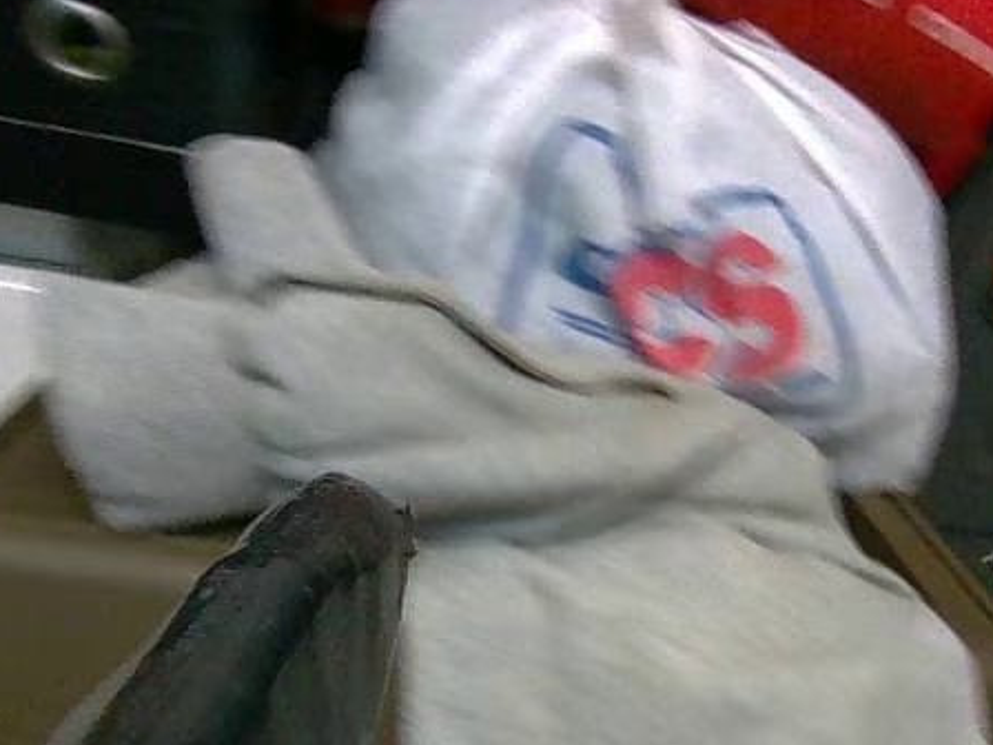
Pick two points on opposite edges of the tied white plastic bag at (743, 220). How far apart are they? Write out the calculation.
True span ≈ 30.2 cm
Edge pixels: (369, 50), (948, 314)
Span in the image = √((948 − 369)² + (314 − 50)²) = 636 px
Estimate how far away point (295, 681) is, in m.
0.069
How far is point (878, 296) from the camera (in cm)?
40.3
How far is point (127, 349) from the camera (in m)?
0.240
